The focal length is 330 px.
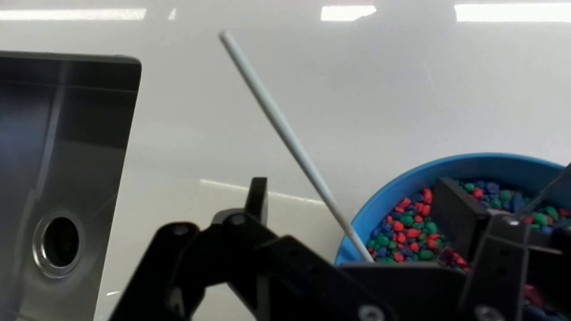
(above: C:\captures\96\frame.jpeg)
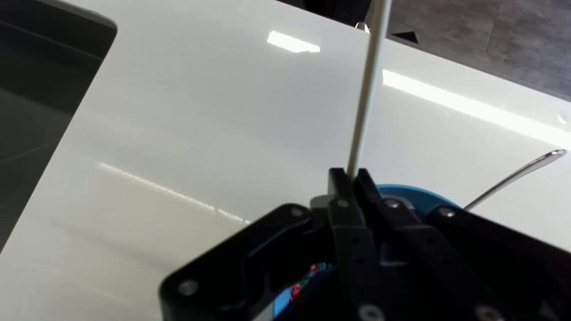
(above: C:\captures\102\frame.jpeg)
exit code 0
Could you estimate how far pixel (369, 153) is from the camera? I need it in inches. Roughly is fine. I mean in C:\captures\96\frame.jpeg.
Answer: 10in
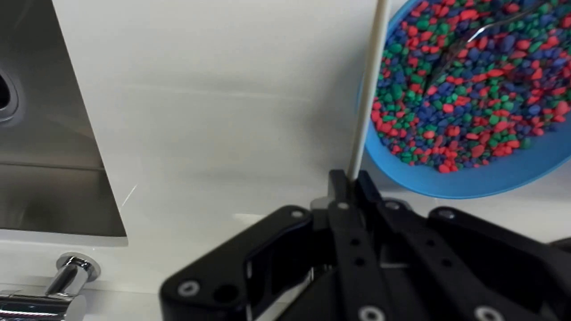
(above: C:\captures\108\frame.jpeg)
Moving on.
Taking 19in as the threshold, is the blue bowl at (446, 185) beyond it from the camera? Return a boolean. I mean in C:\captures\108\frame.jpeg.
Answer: False
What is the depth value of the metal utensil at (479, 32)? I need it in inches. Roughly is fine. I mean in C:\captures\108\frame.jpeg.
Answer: 9in
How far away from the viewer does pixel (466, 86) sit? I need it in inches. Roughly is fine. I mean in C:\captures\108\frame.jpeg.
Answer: 10in
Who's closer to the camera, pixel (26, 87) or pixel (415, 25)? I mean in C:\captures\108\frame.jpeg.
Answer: Pixel (415, 25)
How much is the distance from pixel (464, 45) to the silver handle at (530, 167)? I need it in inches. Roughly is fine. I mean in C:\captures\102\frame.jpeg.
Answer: 48in
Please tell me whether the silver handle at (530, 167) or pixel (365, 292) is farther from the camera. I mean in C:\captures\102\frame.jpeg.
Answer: The silver handle at (530, 167)
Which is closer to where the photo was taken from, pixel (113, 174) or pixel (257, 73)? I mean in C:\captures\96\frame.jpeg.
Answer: Pixel (257, 73)
